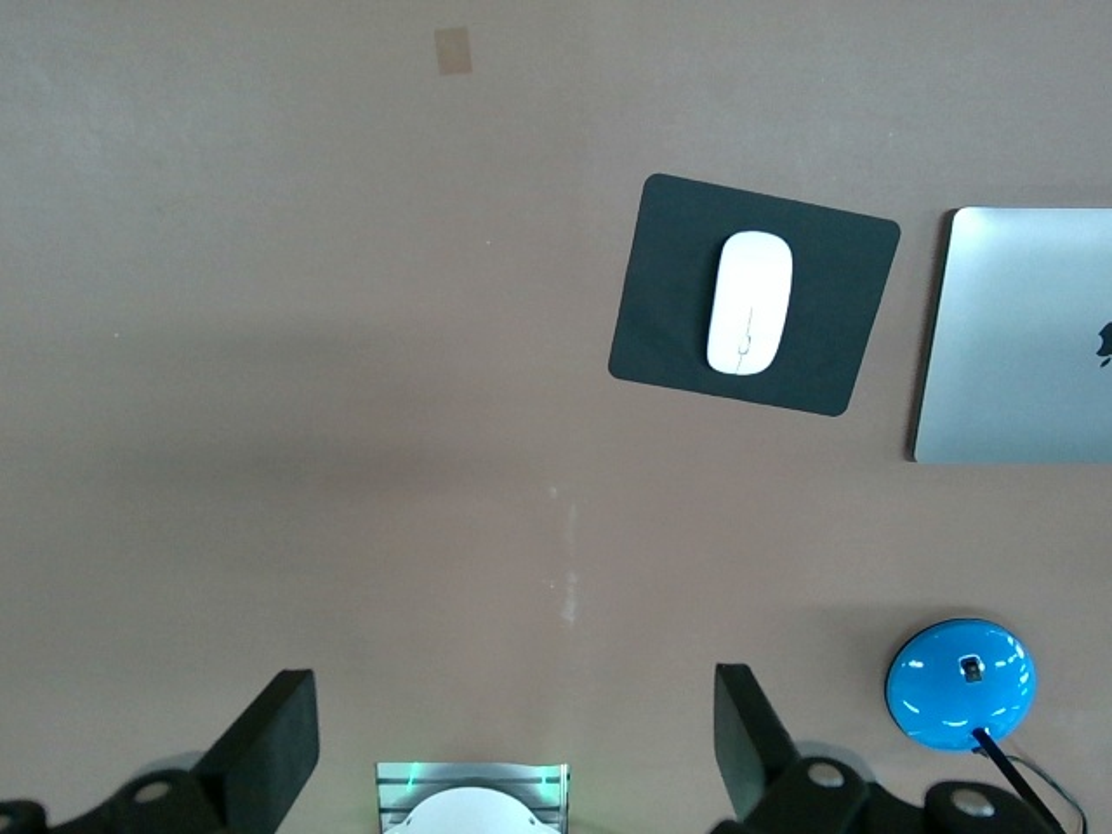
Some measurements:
Determine the physical width of the mouse.
Answer: 6.1 cm
Along its longest axis, how long is the mouse?
Answer: 11.3 cm
